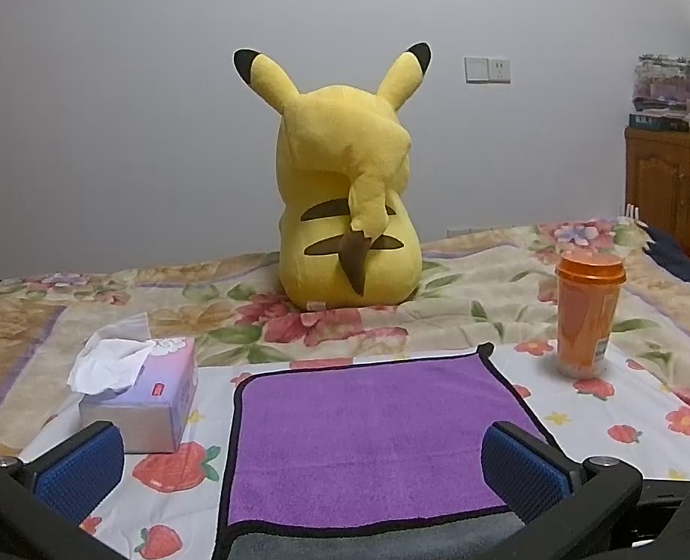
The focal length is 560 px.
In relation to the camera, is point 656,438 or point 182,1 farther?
point 182,1

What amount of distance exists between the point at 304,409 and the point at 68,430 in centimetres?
24.3

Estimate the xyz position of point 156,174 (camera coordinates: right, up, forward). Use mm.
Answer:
(-614, 350, 1743)

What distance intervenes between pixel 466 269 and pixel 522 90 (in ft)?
3.632

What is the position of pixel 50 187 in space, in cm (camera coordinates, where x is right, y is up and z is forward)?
(-99.7, 32.4, 169.6)

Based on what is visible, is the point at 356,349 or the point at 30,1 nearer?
the point at 356,349

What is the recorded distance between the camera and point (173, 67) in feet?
5.426

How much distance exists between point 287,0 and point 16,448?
159.4 centimetres

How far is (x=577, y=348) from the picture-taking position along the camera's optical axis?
578 millimetres

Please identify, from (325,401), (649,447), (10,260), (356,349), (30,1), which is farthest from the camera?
(10,260)

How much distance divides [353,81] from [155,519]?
1612 mm

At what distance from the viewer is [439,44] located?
5.741 feet

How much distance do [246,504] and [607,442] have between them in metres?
0.326

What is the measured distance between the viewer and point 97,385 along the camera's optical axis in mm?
462

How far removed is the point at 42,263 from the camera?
176.7 centimetres

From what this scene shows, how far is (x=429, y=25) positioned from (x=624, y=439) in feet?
5.303

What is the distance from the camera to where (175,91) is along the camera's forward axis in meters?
1.677

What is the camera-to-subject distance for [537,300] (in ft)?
2.844

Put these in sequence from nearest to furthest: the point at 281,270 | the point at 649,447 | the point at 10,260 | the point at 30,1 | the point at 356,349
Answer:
the point at 649,447 < the point at 356,349 < the point at 281,270 < the point at 30,1 < the point at 10,260

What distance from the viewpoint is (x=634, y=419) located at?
0.492m

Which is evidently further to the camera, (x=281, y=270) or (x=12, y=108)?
(x=12, y=108)

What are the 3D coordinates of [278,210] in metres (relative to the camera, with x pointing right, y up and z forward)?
(-0.219, 0.232, 1.834)

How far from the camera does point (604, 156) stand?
192.6 centimetres
